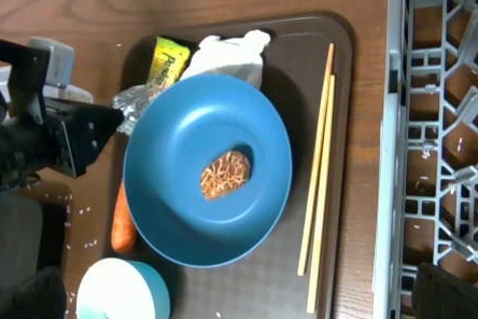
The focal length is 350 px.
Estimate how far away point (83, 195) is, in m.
0.504
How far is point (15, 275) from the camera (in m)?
0.549
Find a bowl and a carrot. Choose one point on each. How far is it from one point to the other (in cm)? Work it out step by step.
Bowl: at (212, 115), depth ≈ 41.1 cm
Carrot: at (123, 233), depth ≈ 43.2 cm
Gap across the image ≈ 18.1 cm
Depth gap = 43.2 - 41.1 = 2.1 cm
Straight-line distance = √(gap across the image² + depth gap²) = √(18.1² + 2.1²) = 18.2 cm
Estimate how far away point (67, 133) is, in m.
0.331
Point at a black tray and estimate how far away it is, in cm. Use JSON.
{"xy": [250, 291], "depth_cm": 37.8}
